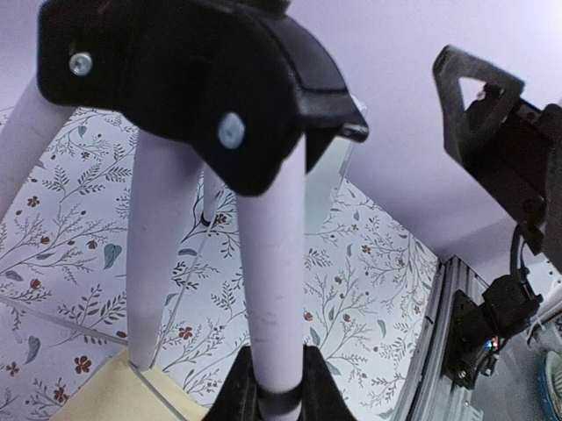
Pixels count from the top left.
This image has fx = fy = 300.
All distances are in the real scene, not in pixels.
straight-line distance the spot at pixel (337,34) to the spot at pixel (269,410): 0.637 m.
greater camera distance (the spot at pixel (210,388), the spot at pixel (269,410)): The spot at pixel (210,388).
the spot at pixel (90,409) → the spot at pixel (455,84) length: 0.327 m.
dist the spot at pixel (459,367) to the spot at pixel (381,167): 0.422 m.
